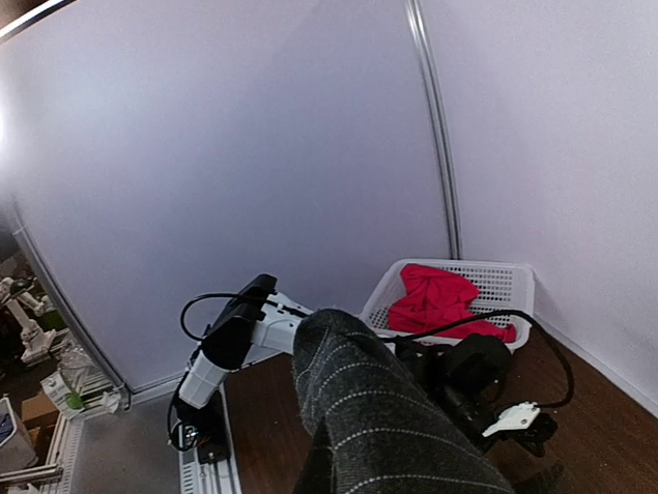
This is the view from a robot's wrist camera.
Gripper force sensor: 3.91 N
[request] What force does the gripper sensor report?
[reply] The gripper force sensor reports 3.91 N.
[request] Distance from the white lattice basket at (506, 271) to the red T-shirt at (438, 298)? Give it in centimetres.
[reply] 17.5 centimetres
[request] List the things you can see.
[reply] robot arms, basket, cloth, cables, wall panels, table
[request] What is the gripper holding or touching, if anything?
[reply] dark grey striped fabric
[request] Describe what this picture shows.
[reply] A dark grey striped cloth is held up close to the camera above a brown table, with a white robot arm and a white basket of red fabric behind it against pale wall panels.
